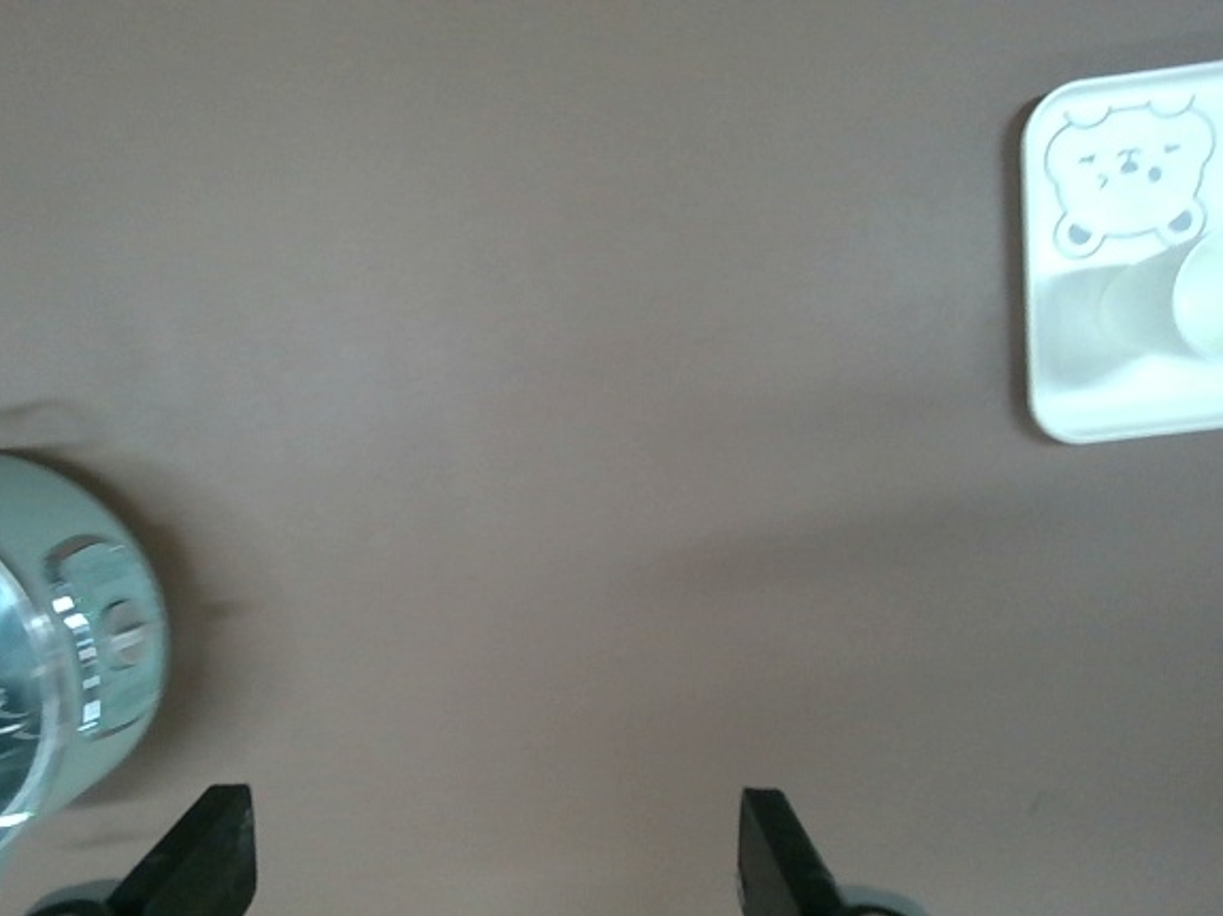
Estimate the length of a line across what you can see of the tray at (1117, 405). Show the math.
Real span ~ 22.3 cm
Opposite edges: (1121, 75), (1121, 439)
Span in pixels = 439 - 75 = 364 px
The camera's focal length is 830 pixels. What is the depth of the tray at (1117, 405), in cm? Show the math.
Distance from the camera = focal length * real span / span in pixels = 830 * 22.3 / 364 = 50.8 cm
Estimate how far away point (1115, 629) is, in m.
0.558
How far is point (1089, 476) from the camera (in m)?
0.544
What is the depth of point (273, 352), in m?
0.553
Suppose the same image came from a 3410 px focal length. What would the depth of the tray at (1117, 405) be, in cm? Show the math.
Distance from the camera = focal length * real span / span in pixels = 3410 * 22.3 / 364 = 208.9 cm
